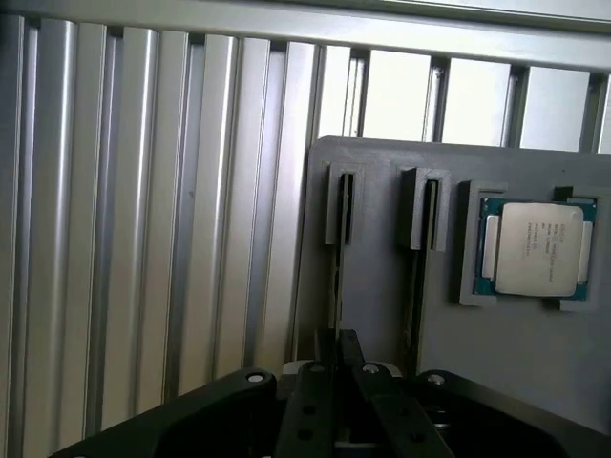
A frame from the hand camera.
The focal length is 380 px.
Question: Report the depth value at the ram @ 339,248. A rough figure will do.
Answer: approx. 16 cm

Question: Report the depth value at the processor @ 537,248. A rough figure will do.
Answer: approx. 17 cm

Question: Report the depth value at point 182,97. A rough figure will do.
Answer: approx. 18 cm

Question: Report the depth value at point 114,304. A rough figure will do.
Answer: approx. 19 cm

Question: Report the depth value at point 37,266. A rough figure will do.
Answer: approx. 19 cm

Question: Report the depth value at point 251,155. A rough figure will do.
Answer: approx. 19 cm

Question: In this picture, how far from the camera is point 508,189? A rough figure will do.
Answer: approx. 18 cm

Question: For the log: distance between the processor @ 537,248 and the ram @ 339,248? A rough figure will do.
Answer: approx. 9 cm

